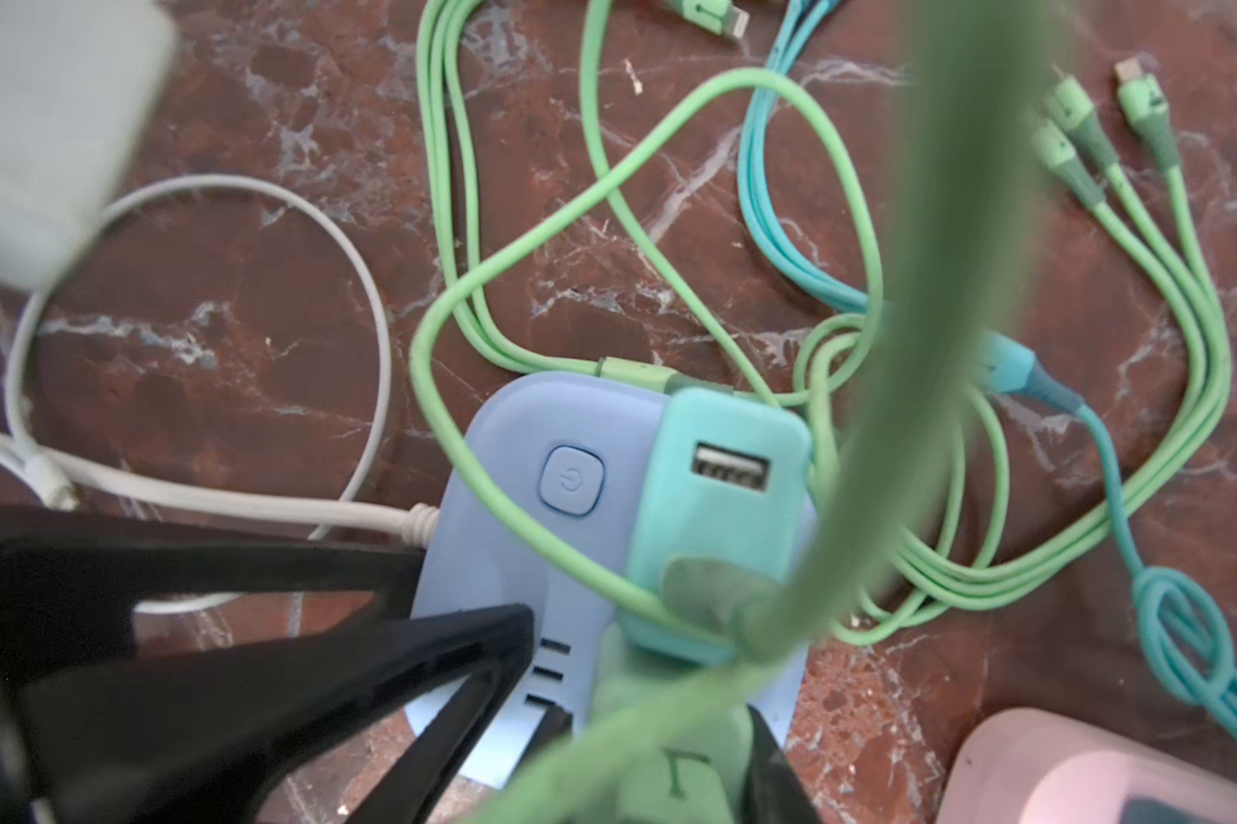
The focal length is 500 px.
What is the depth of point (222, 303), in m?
0.156
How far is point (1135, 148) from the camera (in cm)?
17.3
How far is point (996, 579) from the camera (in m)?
0.153
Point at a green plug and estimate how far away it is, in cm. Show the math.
Pixel: (1140, 93)
Edges: (1123, 61), (1174, 167)
Apparent span = sqrt((1174 - 1123)**2 + (167 - 61)**2) = 118 px
Physical span ~ 4.0 cm
Depth = focal length * physical span / apparent span = 500 * 4.0 / 118 = 16.9 cm
